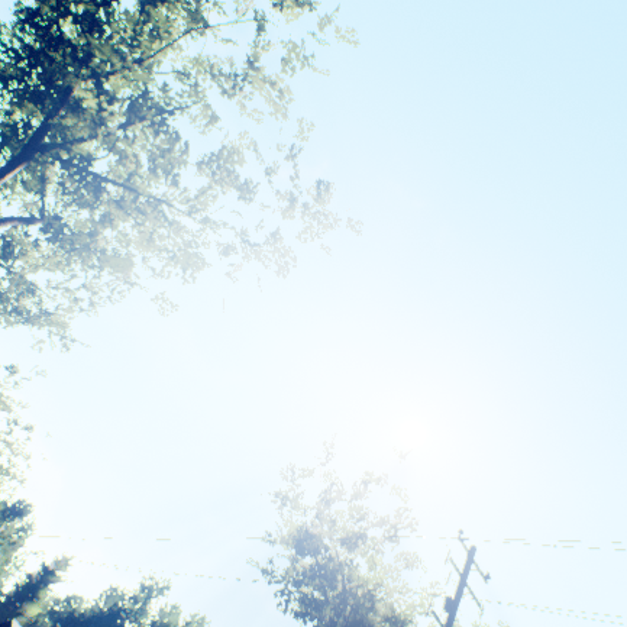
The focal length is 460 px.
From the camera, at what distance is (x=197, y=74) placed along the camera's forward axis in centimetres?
1592

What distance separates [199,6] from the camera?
54.8ft

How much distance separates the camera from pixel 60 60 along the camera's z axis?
15.6m

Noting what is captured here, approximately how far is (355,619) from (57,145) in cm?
2462

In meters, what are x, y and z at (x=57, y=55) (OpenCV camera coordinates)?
(-8.93, -8.83, 17.38)

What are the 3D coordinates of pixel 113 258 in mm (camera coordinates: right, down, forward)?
(-7106, -1827, 16919)

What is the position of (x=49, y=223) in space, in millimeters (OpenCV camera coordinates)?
(-11762, -3834, 21435)

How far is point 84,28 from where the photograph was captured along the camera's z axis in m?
17.0

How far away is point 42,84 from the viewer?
1806 centimetres

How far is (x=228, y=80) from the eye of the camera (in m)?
17.0

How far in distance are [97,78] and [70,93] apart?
291cm

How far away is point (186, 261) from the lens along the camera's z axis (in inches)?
650

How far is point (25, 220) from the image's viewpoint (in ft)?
63.8

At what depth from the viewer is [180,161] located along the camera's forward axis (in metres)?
18.1
